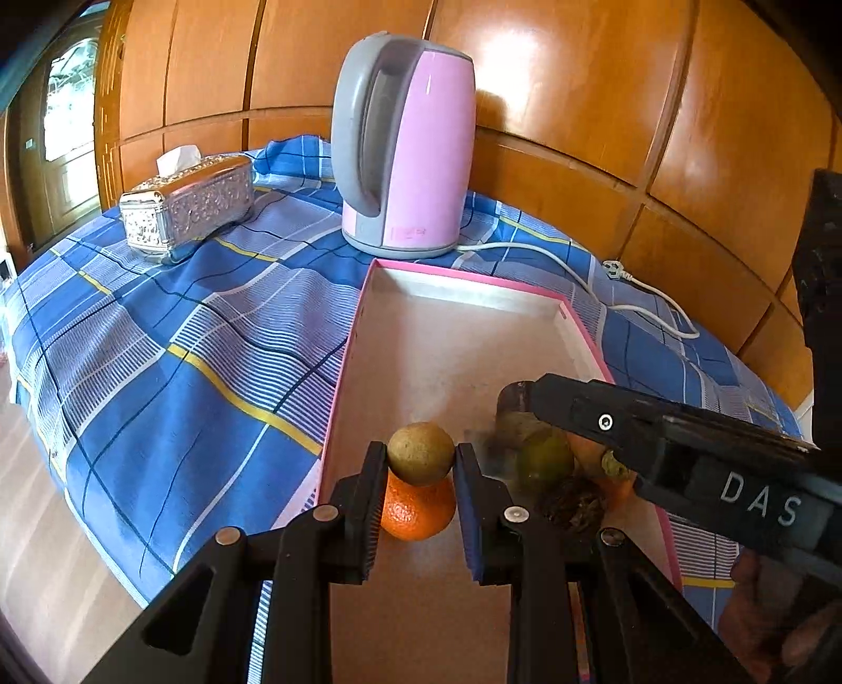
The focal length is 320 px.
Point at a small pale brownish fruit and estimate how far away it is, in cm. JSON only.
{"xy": [419, 450], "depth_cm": 10.9}
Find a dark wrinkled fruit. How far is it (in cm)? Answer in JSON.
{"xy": [574, 504], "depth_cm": 13.0}
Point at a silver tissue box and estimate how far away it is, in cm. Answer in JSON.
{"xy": [168, 214], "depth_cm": 25.0}
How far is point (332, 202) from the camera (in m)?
0.442
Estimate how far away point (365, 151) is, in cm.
25.5
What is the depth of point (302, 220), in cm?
38.5
